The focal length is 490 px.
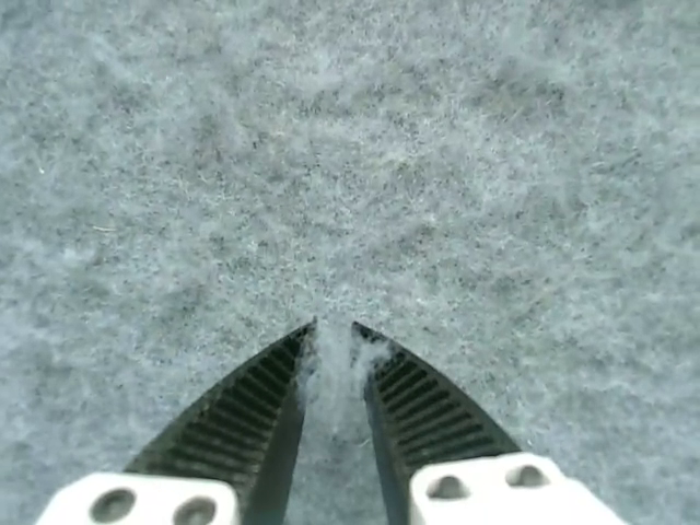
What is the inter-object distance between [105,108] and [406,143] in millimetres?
90

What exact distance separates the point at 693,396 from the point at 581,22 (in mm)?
113

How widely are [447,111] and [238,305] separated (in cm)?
8.4

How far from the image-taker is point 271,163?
146mm

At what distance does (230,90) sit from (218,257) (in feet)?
0.165

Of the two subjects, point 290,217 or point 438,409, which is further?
point 290,217

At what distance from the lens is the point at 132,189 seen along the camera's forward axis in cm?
14.5

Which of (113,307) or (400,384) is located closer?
(400,384)

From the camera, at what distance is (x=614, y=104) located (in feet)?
0.479

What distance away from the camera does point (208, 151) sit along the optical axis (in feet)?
0.479

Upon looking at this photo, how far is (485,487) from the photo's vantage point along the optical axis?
2.82 inches

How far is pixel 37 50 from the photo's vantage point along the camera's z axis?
150mm

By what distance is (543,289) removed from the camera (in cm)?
14.1

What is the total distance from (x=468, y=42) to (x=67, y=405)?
15.7 centimetres

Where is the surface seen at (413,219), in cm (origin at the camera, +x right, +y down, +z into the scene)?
(1.8, -1.2, 14.3)

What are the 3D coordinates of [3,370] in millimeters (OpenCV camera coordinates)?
(-98, 31, 140)

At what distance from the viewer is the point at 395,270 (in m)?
0.142

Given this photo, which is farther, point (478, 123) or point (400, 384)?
point (478, 123)

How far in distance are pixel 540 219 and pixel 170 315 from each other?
0.110 meters

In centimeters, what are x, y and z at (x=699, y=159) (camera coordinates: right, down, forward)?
(10.2, -3.0, 14.4)

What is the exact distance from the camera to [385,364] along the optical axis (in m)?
0.115
